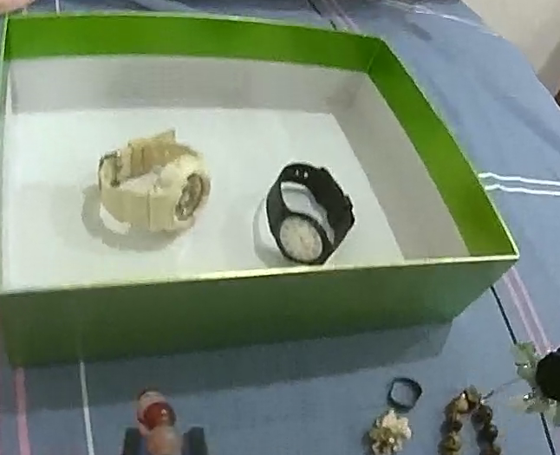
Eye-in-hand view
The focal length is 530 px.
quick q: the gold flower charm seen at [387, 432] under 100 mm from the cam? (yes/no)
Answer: no
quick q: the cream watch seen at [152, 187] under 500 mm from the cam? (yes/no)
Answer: yes
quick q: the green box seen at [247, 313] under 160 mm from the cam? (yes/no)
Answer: no
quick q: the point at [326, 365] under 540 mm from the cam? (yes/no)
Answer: yes
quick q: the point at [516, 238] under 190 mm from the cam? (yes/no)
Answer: no
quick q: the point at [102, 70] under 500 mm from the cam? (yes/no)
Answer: yes
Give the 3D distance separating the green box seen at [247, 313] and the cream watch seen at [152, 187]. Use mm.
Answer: 87 mm
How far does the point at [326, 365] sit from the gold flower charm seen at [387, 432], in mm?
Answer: 51 mm
